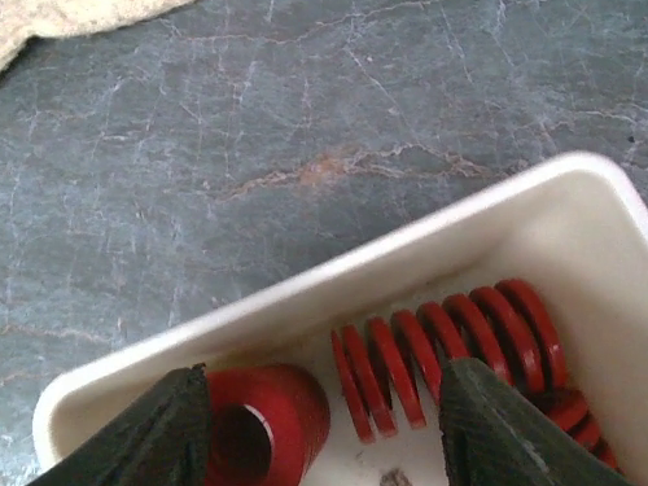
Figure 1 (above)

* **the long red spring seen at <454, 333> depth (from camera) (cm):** 12.6
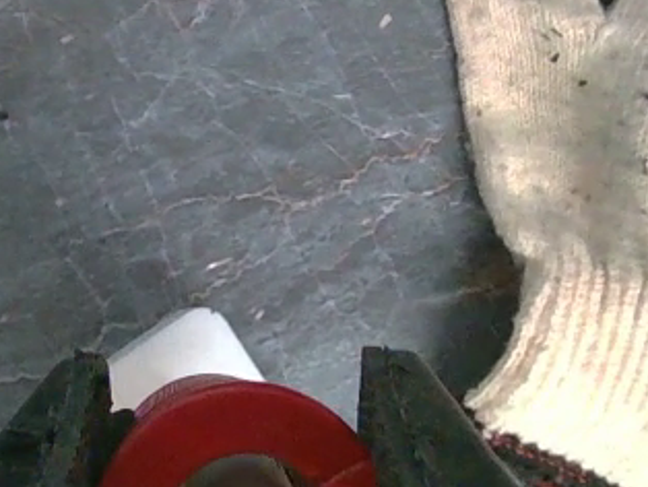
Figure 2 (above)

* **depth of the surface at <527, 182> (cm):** 17.3
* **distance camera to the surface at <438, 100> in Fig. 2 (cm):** 19.0
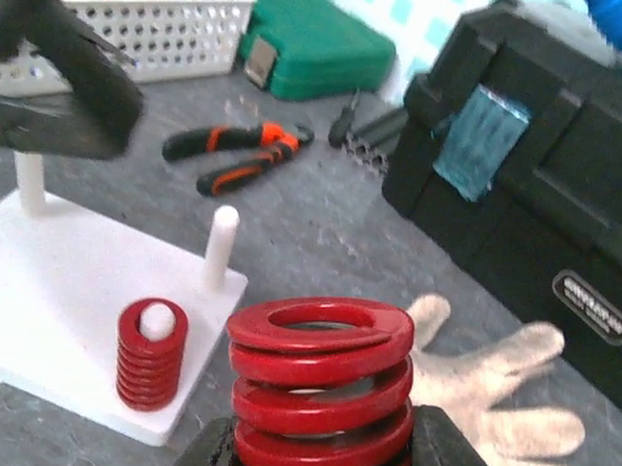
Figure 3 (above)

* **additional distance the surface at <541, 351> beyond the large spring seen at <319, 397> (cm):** 24.8
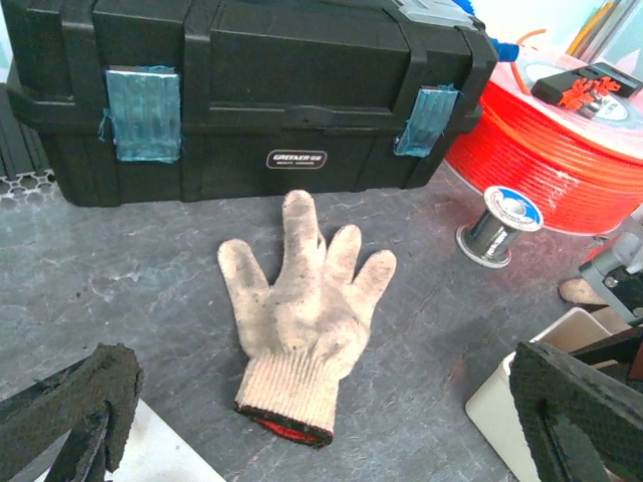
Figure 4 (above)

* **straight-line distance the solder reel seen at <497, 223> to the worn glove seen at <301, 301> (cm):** 22.5
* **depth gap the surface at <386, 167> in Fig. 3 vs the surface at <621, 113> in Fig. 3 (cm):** 18.1
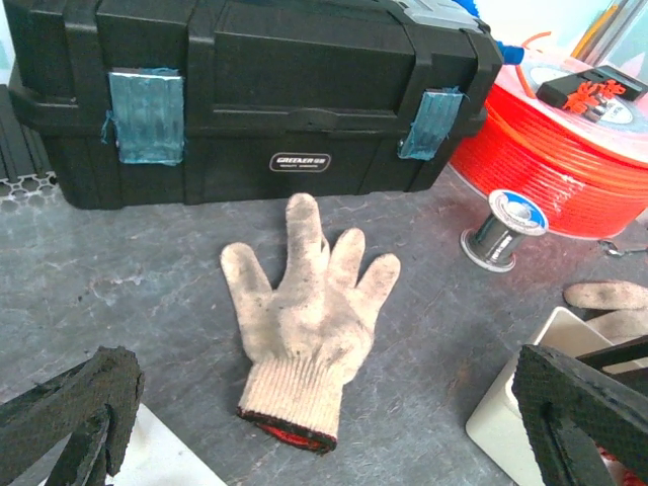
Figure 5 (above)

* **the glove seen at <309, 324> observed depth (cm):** 29.1
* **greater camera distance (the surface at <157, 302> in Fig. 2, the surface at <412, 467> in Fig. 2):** surface at <157, 302> in Fig. 2
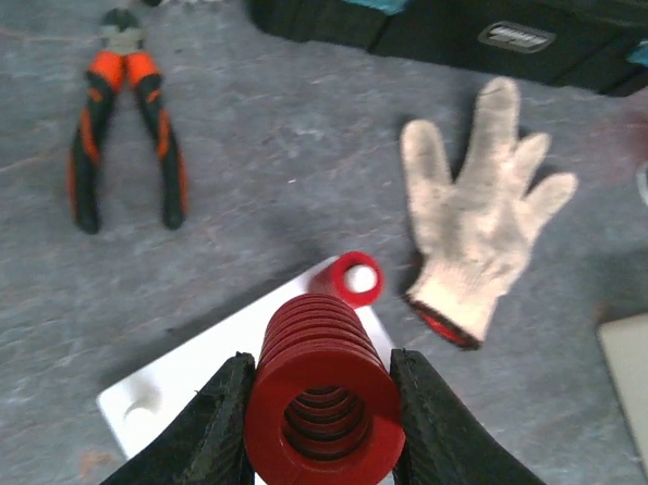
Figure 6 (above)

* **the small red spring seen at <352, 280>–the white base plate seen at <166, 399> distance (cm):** 12.0
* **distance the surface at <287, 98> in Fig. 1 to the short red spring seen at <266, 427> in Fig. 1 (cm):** 10.8
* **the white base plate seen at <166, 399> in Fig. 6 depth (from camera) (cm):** 23.0
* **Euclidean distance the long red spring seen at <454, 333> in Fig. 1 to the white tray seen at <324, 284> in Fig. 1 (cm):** 5.0
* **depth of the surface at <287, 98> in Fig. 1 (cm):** 16.6
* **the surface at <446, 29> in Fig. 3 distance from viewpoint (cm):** 58.9
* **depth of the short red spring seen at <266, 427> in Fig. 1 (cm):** 9.6
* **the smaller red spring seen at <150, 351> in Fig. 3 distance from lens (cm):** 21.2
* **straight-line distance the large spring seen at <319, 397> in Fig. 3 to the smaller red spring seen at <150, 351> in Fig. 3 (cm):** 15.6
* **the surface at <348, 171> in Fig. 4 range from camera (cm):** 43.2
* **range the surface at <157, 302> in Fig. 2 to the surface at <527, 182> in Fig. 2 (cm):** 8.1
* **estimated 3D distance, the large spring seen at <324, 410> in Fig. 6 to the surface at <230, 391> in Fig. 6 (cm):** 2.7
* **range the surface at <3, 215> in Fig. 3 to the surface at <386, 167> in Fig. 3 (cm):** 32.1
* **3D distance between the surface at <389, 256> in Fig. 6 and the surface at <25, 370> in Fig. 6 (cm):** 23.3
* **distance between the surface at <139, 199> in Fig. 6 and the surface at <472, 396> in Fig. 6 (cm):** 26.3
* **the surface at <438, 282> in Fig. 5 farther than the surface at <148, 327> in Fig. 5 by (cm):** 10.2
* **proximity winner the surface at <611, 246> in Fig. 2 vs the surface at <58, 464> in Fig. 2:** surface at <58, 464> in Fig. 2
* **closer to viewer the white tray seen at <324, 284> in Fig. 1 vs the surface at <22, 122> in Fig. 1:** white tray seen at <324, 284> in Fig. 1
